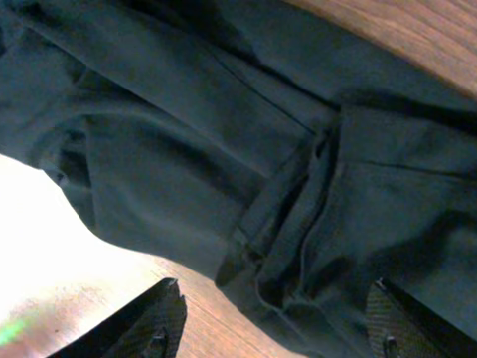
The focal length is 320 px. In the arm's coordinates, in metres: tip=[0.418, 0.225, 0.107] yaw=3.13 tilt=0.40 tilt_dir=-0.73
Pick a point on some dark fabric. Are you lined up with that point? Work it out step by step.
Dark fabric: pixel (255, 152)
Spot straight below the gripper: (329, 206)
Gap right in the image ≈ -0.047 m
Gap up in the image ≈ 0.031 m
Image right, in the arm's axes = (cos(yaw), sin(yaw)) = (cos(3.13), sin(3.13)) = (-1.000, 0.012)
Image up, in the arm's axes = (-sin(yaw), cos(yaw)) = (-0.012, -1.000)
Move = gap right * image right + gap up * image up = -0.047 * (-1.000, 0.012) + 0.031 * (-0.012, -1.000) = (0.047, -0.032) m
Target = tip + move = (0.418, 0.225) + (0.047, -0.032) = (0.465, 0.193) m
Distance to move = sqrt(0.047^2 + (-0.032)^2) = 0.057 m
Lined up (within 0.02 m)? 0.057 >= 0.02, so no
